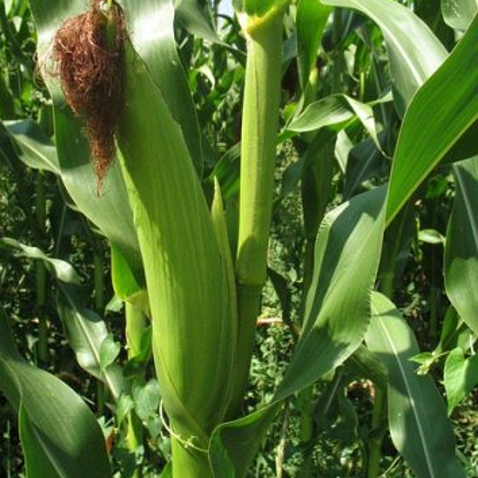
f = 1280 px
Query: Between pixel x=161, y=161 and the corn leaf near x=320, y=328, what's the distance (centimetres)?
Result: ~16.5 centimeters
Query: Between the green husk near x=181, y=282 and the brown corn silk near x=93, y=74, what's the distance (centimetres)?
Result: ~15.2 centimeters
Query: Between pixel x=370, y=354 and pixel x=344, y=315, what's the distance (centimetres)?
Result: ~24.7 centimeters
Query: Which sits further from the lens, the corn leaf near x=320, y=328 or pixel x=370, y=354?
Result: pixel x=370, y=354
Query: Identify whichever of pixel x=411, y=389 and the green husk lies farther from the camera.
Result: pixel x=411, y=389
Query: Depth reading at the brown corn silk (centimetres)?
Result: ~78.5 centimeters
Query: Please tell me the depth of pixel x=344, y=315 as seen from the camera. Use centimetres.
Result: ~85.3 centimeters
